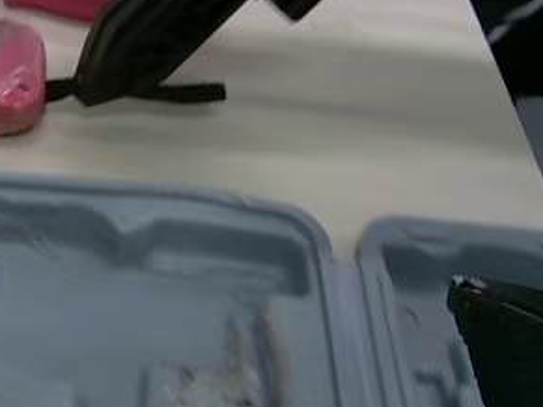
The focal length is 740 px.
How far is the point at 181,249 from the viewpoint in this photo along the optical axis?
219 millimetres

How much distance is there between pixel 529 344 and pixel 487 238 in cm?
14.2

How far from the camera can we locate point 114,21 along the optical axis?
0.26 metres

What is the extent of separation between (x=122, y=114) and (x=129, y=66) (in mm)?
20

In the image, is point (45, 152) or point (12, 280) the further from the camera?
point (45, 152)

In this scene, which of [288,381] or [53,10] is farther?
[53,10]

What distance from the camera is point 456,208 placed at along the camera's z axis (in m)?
0.27

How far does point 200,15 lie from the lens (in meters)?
0.26

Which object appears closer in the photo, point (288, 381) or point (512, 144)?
point (288, 381)

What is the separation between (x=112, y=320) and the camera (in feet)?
0.65

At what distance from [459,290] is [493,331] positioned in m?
0.01

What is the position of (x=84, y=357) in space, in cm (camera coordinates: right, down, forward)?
(-5.0, 4.1, 18.8)

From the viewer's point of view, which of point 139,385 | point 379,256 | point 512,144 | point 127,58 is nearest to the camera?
point 139,385

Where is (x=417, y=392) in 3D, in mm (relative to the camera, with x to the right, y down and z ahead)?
(37, 50, 197)

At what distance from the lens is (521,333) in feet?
0.29

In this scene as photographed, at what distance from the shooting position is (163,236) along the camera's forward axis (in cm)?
21.8

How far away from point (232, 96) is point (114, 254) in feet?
0.33

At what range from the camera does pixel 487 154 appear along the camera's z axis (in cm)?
30.0

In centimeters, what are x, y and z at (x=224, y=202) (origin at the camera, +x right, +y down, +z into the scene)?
(-1.5, 0.0, 22.0)

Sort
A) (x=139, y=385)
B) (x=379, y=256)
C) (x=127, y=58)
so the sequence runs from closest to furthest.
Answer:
(x=139, y=385) < (x=379, y=256) < (x=127, y=58)

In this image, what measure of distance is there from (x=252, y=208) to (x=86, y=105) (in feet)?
0.29

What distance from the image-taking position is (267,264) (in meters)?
0.22

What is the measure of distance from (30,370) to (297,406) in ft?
0.23
